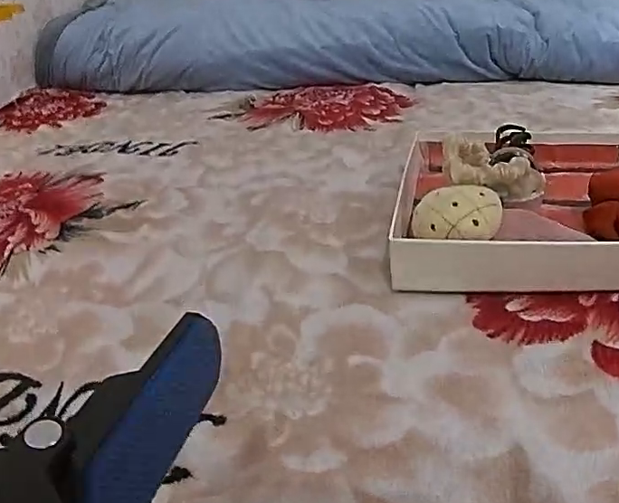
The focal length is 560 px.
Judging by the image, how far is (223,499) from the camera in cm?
21.2

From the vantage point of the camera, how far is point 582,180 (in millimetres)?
453

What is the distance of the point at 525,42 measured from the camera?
0.806m

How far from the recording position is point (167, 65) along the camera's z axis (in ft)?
3.193

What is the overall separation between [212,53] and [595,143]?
0.692m

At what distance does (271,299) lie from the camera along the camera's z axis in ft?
1.127

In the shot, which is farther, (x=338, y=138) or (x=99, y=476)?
(x=338, y=138)

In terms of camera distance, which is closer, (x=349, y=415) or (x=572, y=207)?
(x=349, y=415)

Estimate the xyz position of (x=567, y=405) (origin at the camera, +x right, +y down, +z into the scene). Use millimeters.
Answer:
(113, 75, 231)

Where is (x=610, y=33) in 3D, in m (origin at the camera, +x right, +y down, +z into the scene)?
(0.485, -0.354, 0.769)

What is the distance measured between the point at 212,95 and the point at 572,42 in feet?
2.036

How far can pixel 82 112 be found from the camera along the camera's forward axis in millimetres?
958

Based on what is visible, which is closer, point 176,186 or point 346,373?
point 346,373

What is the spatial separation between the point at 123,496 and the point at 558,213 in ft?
1.290

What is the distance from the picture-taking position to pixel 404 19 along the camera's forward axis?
866 mm

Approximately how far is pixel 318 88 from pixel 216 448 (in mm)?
766

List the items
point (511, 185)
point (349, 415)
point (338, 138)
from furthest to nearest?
point (338, 138) → point (511, 185) → point (349, 415)

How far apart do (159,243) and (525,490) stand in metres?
0.320

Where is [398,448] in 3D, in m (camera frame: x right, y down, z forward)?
(0.034, 0.085, 0.229)

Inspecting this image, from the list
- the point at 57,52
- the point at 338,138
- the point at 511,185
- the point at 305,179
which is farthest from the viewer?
the point at 57,52

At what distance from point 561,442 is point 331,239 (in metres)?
0.234

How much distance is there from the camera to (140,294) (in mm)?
360

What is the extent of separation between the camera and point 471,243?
308mm
